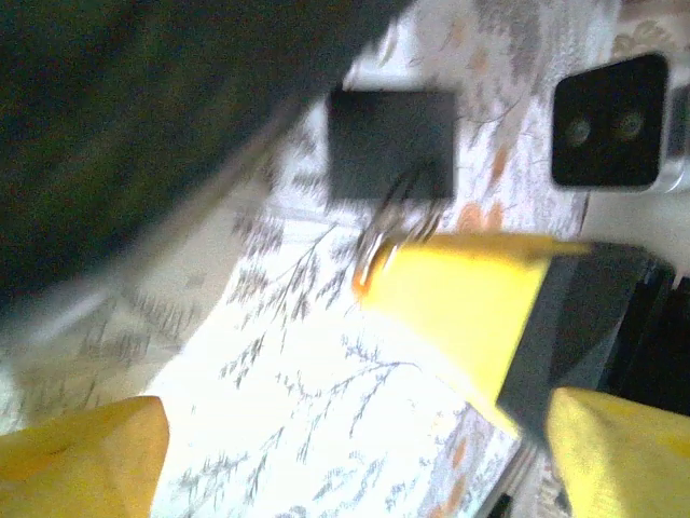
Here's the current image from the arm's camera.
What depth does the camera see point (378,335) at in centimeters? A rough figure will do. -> 18 cm
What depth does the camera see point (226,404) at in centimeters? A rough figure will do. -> 12 cm
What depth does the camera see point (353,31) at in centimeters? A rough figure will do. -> 14 cm
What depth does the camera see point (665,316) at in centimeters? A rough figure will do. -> 11 cm
